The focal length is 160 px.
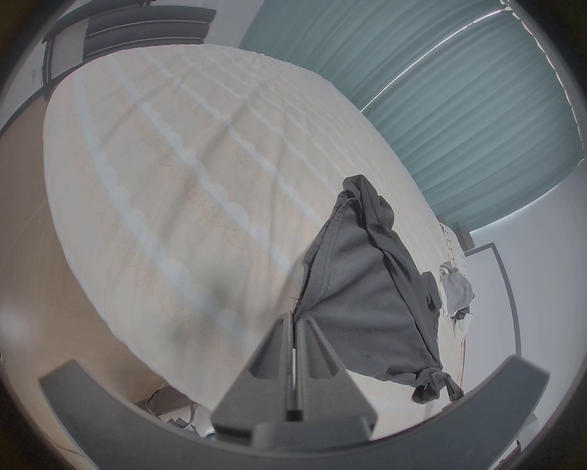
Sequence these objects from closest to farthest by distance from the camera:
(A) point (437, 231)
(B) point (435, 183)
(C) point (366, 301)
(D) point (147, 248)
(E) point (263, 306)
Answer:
1. (D) point (147, 248)
2. (E) point (263, 306)
3. (C) point (366, 301)
4. (A) point (437, 231)
5. (B) point (435, 183)

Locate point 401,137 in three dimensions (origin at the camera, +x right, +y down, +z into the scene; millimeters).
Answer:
(994, -887, 1122)

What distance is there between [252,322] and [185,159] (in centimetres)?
16.4

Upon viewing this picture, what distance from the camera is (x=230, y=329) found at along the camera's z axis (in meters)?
0.108

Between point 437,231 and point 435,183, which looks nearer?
point 437,231

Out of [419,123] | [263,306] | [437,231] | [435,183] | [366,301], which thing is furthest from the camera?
[435,183]

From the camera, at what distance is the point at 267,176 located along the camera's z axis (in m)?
0.182

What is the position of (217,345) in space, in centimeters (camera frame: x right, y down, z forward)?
(-5.6, 8.3, 9.8)

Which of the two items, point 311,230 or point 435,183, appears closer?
point 311,230

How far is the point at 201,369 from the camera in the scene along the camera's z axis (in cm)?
8.5

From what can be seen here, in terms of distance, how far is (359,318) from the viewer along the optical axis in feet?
0.538

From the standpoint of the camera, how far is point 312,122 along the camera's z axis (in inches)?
12.54

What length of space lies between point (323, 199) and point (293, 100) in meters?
0.301

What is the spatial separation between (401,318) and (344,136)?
459 mm

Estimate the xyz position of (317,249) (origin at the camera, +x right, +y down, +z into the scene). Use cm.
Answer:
(2.7, 1.6, 17.2)

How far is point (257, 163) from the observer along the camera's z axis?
0.594ft

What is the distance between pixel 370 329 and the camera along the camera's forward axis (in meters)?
0.171

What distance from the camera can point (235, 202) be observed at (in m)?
0.148

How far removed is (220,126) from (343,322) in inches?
10.70

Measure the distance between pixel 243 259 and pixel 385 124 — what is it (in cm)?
168.1

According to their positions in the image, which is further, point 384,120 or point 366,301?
point 384,120

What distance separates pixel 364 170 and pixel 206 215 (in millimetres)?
385

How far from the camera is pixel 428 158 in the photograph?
108.8cm
